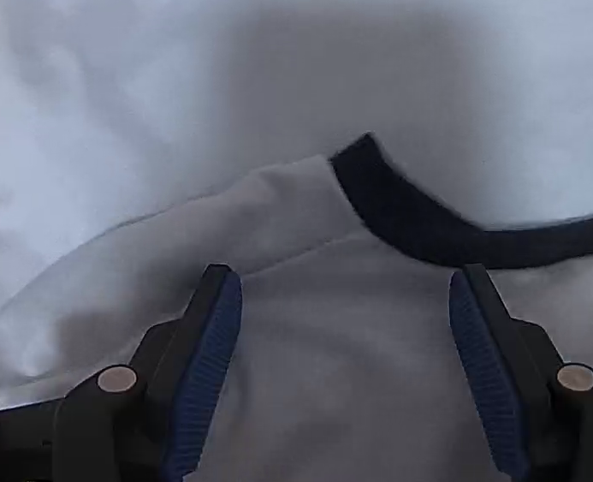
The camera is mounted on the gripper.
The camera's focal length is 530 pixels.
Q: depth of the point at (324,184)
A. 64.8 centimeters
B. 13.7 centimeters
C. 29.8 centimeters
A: B
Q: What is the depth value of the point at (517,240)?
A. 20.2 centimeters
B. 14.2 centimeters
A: B
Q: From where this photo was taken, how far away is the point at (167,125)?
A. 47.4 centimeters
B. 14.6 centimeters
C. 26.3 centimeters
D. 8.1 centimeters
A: B
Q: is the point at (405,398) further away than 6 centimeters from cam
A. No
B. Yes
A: B
